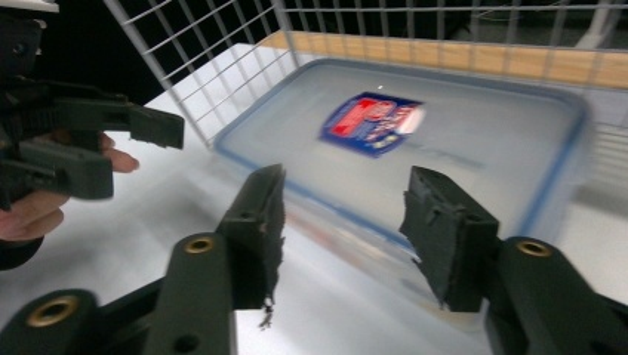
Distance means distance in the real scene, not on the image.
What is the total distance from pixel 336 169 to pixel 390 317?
0.398 ft

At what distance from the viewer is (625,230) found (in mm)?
172

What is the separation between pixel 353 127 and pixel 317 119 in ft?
0.145

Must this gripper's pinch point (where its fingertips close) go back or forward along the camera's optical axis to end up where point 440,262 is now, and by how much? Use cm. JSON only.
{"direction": "back", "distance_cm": 2.4}

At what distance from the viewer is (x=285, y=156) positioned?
299 mm

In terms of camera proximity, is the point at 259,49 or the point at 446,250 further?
the point at 259,49

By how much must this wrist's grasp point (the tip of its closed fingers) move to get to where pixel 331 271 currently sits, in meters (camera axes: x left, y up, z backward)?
(-0.003, -0.058, -0.108)

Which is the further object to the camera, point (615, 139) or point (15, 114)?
point (615, 139)

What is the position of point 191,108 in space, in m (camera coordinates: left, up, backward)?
(0.171, 0.096, -0.452)

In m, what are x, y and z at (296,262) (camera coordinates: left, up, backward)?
(0.012, -0.062, -0.233)

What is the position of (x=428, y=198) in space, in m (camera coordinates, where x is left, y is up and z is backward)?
(-0.034, -0.006, -0.094)

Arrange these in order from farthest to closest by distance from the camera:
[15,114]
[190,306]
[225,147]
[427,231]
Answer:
[225,147] → [15,114] → [427,231] → [190,306]

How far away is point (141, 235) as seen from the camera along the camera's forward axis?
11.72 inches

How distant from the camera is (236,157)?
32.0 cm

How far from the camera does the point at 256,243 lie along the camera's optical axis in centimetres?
7.3

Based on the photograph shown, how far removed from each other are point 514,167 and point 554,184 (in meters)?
0.025

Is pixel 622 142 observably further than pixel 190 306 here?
Yes

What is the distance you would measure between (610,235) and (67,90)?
34.6 cm

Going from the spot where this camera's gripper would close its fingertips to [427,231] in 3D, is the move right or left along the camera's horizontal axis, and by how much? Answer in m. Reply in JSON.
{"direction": "right", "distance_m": 0.025}

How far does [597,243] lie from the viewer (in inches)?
6.73

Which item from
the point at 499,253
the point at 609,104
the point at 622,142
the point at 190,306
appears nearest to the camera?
the point at 190,306

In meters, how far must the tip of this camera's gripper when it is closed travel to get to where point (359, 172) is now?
0.148

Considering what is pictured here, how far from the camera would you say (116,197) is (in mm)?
350

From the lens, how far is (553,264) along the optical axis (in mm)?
65

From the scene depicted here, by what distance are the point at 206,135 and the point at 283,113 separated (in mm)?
107

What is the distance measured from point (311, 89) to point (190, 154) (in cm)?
15.9

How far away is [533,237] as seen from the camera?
7.17 inches
